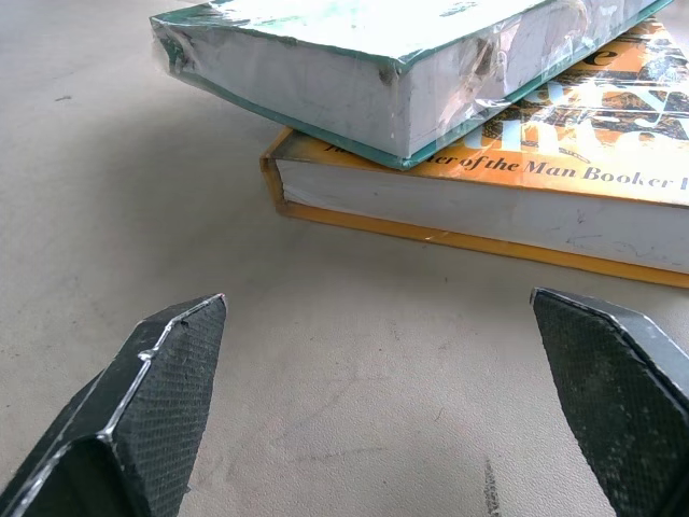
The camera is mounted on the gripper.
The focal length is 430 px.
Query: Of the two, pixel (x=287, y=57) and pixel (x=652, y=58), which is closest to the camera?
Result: pixel (x=287, y=57)
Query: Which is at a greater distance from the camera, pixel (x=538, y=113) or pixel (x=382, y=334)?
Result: pixel (x=538, y=113)
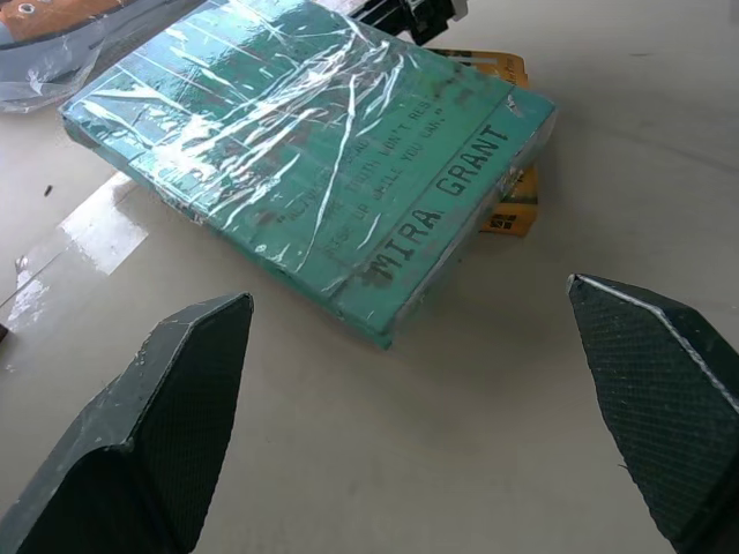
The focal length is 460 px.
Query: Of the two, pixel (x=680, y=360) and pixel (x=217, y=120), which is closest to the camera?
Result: pixel (x=680, y=360)
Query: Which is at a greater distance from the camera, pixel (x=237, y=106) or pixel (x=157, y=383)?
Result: pixel (x=237, y=106)
